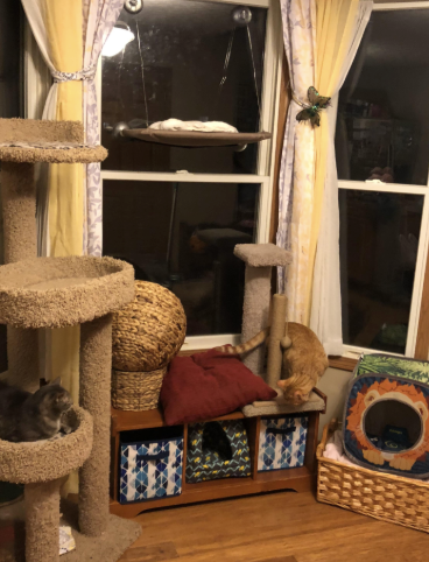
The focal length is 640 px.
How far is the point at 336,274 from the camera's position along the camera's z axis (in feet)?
9.35

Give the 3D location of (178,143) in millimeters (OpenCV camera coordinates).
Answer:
(-140, -539, 2490)

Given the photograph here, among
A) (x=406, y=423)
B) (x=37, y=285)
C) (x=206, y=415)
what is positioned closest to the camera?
(x=37, y=285)

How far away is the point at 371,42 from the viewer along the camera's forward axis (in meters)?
2.74

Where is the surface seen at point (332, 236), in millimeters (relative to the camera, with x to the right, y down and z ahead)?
(515, -196, 2792)

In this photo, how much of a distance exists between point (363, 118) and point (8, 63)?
4.94 ft

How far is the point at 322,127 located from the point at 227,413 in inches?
49.0

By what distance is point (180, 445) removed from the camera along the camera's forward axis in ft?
8.08

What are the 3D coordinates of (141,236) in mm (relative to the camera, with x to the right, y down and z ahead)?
(-326, -201, 2835)

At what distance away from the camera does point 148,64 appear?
266 centimetres

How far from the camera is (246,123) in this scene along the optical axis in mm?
2869

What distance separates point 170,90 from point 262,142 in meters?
0.47

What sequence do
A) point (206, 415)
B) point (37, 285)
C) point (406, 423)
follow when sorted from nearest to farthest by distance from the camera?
point (37, 285), point (206, 415), point (406, 423)

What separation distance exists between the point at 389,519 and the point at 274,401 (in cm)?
63

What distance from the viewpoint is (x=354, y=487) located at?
254 cm

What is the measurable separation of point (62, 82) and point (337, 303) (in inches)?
59.6

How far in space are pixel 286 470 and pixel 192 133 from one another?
1.44 meters

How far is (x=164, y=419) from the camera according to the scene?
2391 mm

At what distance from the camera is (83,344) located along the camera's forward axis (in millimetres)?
2065

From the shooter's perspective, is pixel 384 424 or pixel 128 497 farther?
pixel 384 424

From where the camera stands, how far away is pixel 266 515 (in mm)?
2526

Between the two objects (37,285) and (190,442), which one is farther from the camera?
(190,442)

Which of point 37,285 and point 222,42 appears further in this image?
point 222,42
